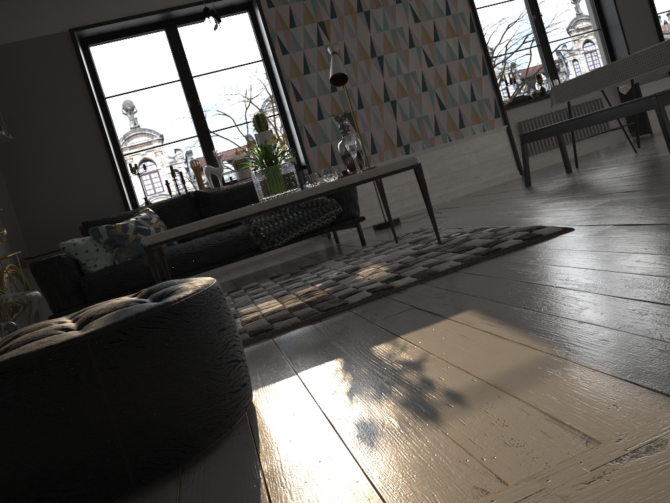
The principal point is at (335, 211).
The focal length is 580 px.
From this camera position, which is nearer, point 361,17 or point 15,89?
point 15,89

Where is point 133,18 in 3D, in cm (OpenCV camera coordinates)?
(-193, -185, 555)

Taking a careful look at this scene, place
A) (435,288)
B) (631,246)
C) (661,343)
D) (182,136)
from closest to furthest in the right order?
(661,343), (631,246), (435,288), (182,136)

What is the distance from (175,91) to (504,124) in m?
32.2

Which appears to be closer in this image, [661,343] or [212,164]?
[661,343]

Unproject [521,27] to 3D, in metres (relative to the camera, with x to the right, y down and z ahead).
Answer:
(13.35, -13.14, 41.36)

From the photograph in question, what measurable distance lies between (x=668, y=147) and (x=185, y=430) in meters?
3.38

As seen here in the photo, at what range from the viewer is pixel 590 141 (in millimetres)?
7032

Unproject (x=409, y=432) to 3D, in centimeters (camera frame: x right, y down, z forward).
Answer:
(13, 40, 105)

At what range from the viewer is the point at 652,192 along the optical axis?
2827 mm

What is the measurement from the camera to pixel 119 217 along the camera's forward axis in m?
4.50

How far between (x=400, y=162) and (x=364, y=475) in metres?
2.22

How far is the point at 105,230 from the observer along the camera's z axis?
4089 millimetres

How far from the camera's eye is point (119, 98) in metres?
34.9

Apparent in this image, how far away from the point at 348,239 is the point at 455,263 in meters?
2.81

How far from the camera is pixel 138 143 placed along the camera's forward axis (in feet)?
115

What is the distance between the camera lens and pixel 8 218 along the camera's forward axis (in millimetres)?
5092

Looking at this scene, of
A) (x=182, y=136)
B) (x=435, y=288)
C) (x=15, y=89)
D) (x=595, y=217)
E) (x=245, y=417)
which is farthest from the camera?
(x=182, y=136)

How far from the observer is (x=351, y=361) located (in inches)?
61.9

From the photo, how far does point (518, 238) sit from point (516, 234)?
0.26 ft

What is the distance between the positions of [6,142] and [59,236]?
3.21ft

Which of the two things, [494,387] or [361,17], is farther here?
[361,17]

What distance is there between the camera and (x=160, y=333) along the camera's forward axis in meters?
1.18
